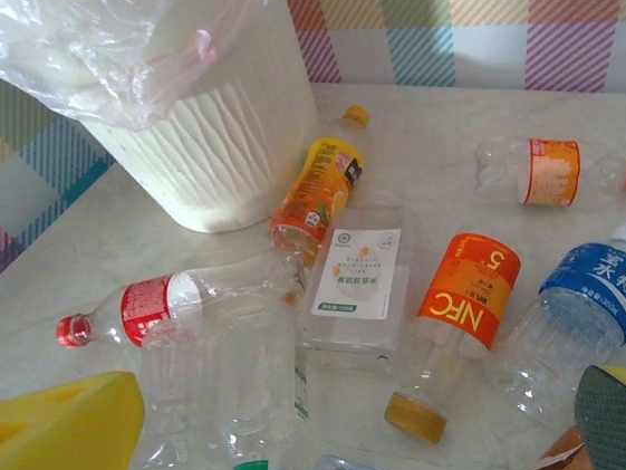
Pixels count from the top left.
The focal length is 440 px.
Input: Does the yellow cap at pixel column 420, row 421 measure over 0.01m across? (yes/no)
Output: Yes.
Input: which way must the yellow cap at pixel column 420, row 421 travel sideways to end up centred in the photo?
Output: Left.
